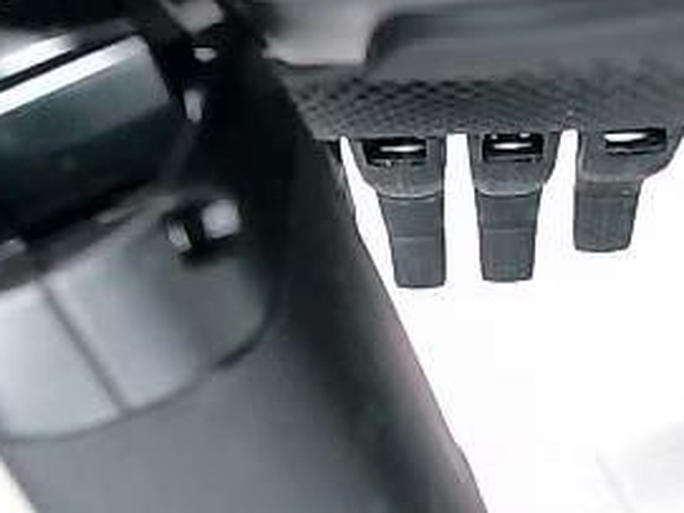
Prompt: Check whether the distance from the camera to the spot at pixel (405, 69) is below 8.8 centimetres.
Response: yes

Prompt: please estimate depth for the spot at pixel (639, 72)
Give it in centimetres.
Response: around 7.0 centimetres

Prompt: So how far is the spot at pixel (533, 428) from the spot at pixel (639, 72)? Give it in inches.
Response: around 24.5 inches

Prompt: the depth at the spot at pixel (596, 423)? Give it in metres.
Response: around 0.623 metres

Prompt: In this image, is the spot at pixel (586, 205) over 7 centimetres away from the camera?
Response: yes

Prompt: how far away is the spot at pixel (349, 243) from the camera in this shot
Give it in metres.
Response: around 0.061 metres

